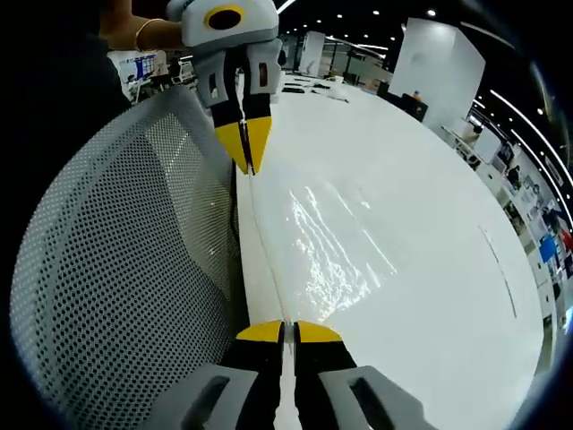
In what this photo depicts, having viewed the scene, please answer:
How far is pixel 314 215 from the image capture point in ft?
0.81

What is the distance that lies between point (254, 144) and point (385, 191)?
263 mm

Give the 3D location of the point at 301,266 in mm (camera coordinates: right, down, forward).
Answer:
(15, 39, 200)

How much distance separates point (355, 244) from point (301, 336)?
165 mm

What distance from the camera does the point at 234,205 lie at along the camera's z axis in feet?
0.82

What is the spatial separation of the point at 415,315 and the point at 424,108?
278.4cm

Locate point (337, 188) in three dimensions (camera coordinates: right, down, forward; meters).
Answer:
(0.079, -0.066, 0.288)

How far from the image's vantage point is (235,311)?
17.1 cm

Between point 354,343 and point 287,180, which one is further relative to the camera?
point 287,180

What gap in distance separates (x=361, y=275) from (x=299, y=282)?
0.242ft

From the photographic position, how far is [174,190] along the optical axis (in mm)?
173

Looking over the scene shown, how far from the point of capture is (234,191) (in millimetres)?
266

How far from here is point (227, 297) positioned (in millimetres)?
175

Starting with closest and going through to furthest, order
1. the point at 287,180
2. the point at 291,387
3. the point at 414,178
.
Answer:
1. the point at 291,387
2. the point at 287,180
3. the point at 414,178

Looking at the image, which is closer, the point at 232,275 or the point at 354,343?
the point at 354,343

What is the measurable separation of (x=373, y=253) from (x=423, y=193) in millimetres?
245

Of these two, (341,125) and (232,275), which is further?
(341,125)

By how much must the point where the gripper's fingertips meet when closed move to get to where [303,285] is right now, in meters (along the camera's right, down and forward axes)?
(0.005, 0.001, 0.060)

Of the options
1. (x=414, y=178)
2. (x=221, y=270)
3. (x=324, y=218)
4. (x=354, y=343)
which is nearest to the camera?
(x=354, y=343)

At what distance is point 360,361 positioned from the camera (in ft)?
0.47

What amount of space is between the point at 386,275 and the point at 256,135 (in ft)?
0.69

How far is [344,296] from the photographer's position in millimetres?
186

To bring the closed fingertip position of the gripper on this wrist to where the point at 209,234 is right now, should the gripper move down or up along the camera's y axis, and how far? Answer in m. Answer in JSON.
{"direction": "up", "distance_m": 0.051}

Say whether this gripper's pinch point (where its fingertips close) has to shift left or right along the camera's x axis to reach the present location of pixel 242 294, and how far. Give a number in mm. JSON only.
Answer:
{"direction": "left", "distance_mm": 58}

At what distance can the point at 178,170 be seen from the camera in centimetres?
18.6

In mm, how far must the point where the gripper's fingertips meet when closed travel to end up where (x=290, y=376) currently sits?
76

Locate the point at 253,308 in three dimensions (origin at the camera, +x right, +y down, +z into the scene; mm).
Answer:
(-32, 75, 166)
